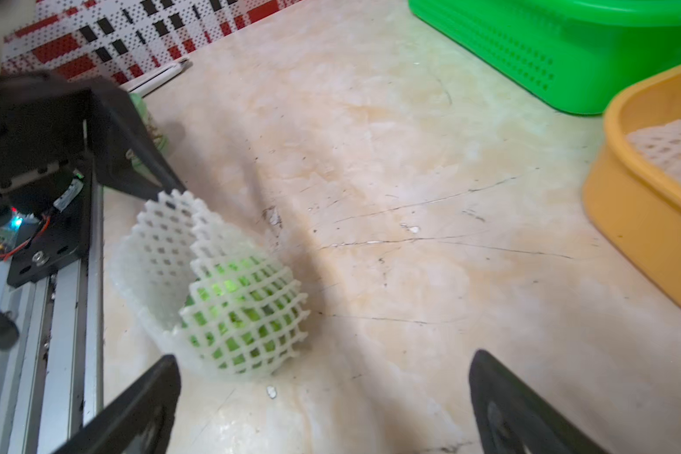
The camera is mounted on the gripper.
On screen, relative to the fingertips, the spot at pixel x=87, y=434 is lower.
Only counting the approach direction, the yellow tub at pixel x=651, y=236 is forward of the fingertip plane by 7.4 cm.
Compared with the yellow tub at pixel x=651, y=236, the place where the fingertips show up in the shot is lower.
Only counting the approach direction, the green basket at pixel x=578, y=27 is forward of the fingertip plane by 17.3 cm.
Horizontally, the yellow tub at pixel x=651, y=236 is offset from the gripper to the right.
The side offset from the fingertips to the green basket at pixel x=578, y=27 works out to 17.9 cm to the right.
